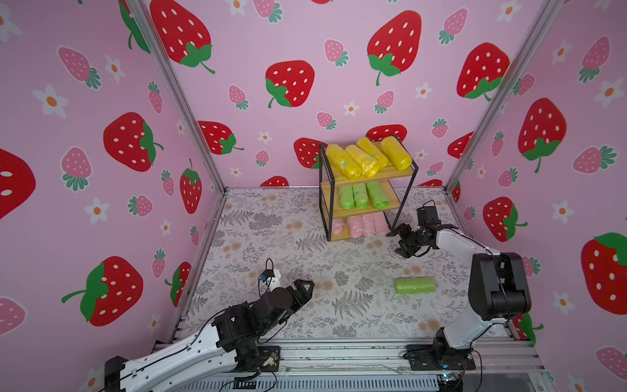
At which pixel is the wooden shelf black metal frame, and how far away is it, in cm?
(364, 207), 91.4 cm
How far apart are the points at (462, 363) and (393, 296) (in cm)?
27.4
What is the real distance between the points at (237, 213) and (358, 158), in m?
0.66
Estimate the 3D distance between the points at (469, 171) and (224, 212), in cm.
117.2
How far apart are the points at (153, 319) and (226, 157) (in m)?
0.70
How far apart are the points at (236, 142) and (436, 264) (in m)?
1.00
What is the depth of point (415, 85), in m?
0.89
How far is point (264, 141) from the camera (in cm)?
106.7
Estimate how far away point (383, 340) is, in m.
0.80
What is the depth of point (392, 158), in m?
0.82
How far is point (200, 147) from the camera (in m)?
1.03
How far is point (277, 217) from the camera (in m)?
1.12
